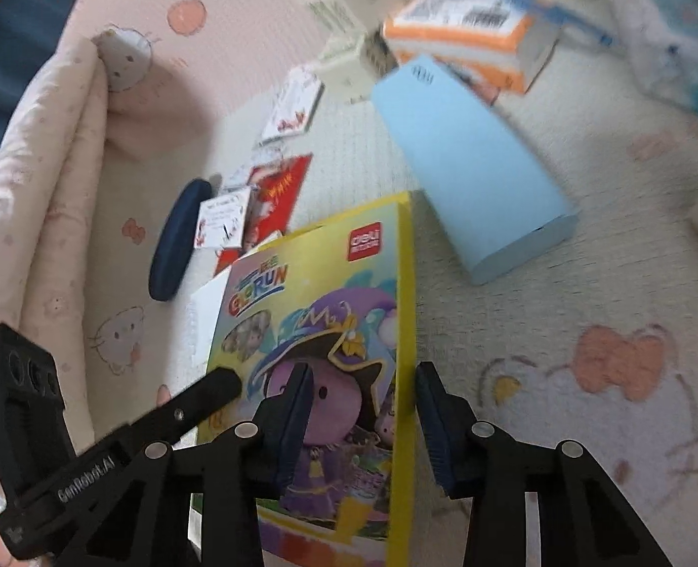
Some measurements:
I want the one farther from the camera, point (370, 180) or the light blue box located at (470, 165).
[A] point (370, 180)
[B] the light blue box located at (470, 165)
[A] point (370, 180)
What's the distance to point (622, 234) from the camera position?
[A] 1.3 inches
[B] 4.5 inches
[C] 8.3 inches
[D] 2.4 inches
[B] 4.5 inches
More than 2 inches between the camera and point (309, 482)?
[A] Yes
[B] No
[A] Yes
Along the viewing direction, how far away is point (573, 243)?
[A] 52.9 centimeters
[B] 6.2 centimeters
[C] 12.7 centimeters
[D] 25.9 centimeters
[C] 12.7 centimeters
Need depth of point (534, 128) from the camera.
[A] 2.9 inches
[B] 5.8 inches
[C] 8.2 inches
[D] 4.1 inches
[B] 5.8 inches
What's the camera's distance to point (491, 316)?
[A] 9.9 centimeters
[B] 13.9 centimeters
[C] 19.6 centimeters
[B] 13.9 centimeters
